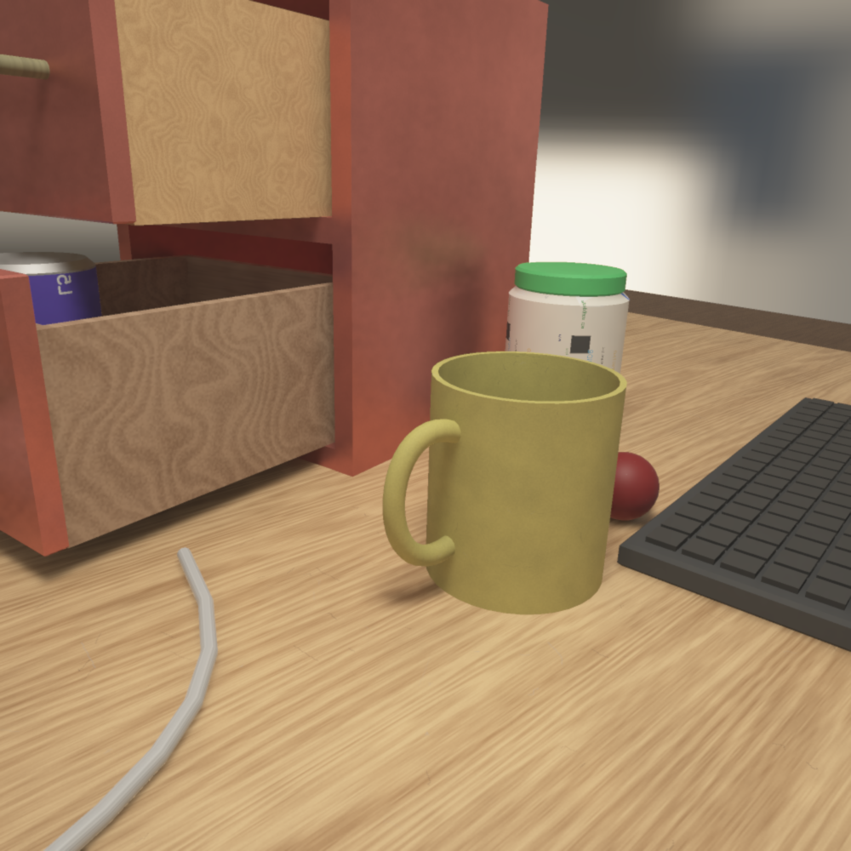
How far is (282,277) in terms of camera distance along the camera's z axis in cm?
51.9

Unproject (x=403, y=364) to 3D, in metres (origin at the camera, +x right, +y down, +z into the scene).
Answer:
(-0.015, -0.041, 0.494)

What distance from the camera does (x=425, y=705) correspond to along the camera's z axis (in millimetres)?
274

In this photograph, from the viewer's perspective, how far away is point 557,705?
276mm

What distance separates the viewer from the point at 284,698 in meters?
0.276

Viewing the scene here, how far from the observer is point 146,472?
0.374m

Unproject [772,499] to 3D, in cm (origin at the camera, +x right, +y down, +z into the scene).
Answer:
(20.1, 4.3, 42.1)

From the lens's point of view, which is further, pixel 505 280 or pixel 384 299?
pixel 505 280

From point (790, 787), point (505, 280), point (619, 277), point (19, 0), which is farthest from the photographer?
point (505, 280)

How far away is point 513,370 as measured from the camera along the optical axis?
0.384 meters

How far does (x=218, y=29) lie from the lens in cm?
35.2

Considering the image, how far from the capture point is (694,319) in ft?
14.200

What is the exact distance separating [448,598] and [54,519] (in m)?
0.187

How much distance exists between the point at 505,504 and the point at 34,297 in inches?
10.08

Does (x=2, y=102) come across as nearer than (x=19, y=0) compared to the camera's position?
No

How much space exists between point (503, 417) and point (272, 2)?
366 millimetres

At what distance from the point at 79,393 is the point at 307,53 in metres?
0.222
